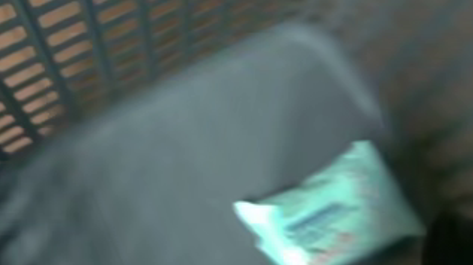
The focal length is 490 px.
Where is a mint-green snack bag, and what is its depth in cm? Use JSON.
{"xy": [326, 224], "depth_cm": 39.4}
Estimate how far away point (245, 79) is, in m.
0.459
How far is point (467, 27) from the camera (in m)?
0.334
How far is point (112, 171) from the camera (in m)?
0.418
